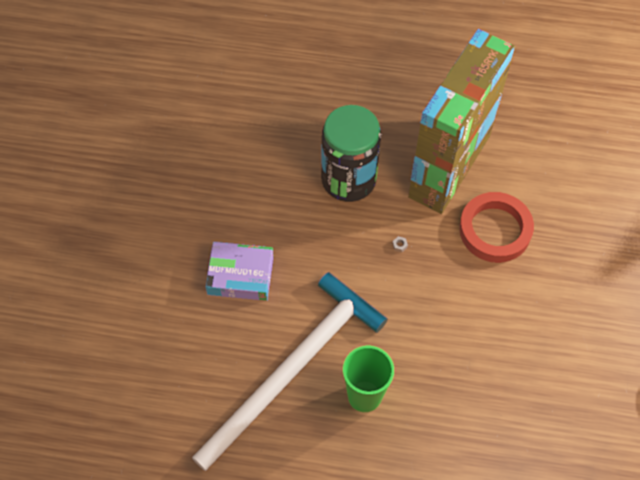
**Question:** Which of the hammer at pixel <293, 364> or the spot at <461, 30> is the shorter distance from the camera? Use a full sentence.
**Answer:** The nearer to the camera, of the hammer at pixel <293, 364> and the spot at <461, 30>, is the hammer at pixel <293, 364>.

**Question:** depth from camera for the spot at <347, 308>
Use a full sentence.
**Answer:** From where the picture was taken, the spot at <347, 308> is about 144 cm away.

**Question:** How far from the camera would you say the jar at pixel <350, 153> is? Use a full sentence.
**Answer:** The jar at pixel <350, 153> lies at roughly 142 cm from the camera.

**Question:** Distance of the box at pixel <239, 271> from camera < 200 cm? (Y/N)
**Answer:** Y

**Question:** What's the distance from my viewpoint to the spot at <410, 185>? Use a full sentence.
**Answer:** From the lens, the spot at <410, 185> is about 152 cm away.

